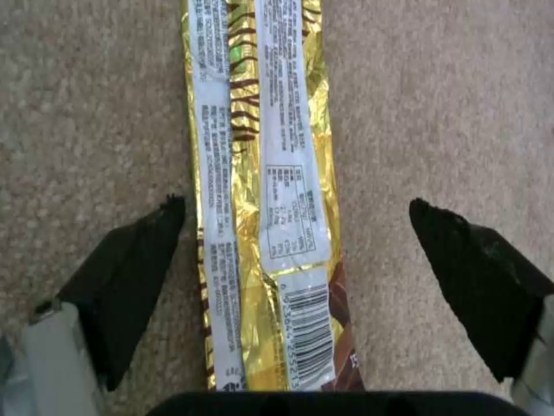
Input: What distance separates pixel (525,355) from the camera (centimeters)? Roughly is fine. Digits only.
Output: 7
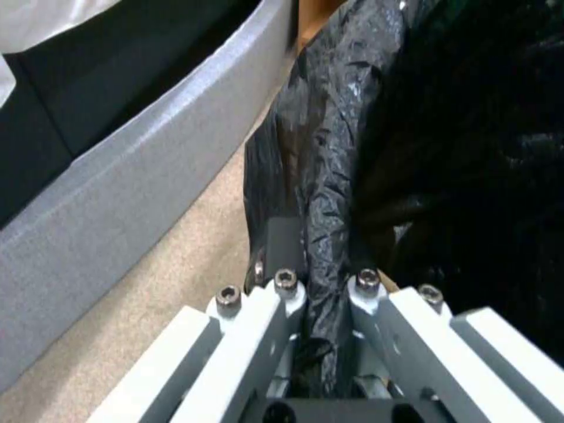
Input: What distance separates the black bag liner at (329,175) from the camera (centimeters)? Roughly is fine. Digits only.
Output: 11
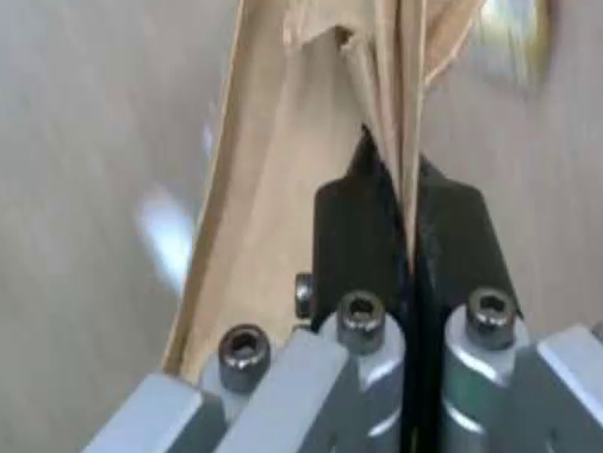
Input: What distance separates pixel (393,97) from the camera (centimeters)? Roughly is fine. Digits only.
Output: 13
